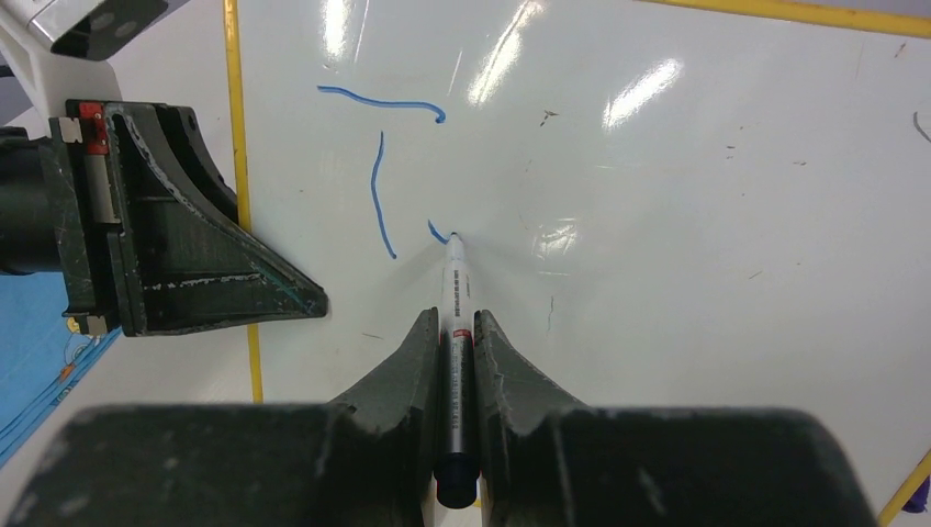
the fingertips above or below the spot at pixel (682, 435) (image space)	above
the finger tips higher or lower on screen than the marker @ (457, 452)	higher
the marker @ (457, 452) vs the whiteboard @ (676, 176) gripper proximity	the marker
